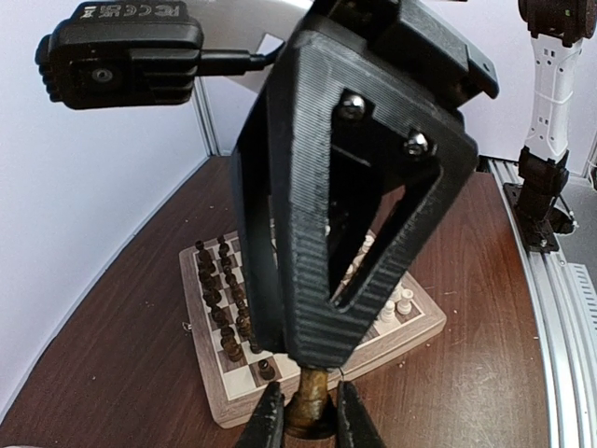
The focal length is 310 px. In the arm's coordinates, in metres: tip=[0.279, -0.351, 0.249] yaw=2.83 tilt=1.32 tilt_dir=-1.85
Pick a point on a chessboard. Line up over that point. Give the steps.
Chessboard: at (411, 317)
Going straight down, the gripper lands at: (310, 395)
Gap right in the image ≈ 0.095 m
Gap up in the image ≈ 0.170 m
Image right, in the arm's axes = (cos(yaw), sin(yaw)) = (cos(2.83), sin(2.83)) = (-0.952, 0.307)
Image up, in the arm's axes = (-sin(yaw), cos(yaw)) = (-0.307, -0.952)
Move = gap right × image right + gap up × image up = 0.095 × (-0.952, 0.307) + 0.170 × (-0.307, -0.952) = (-0.143, -0.133) m
New position = tip + move = (0.279, -0.351) + (-0.143, -0.133) = (0.136, -0.484) m
Distance to move = √((-0.143)² + (-0.133)²) = 0.195 m
Lined up before the move (within 0.02 m)? 0.195 ≥ 0.02, so no
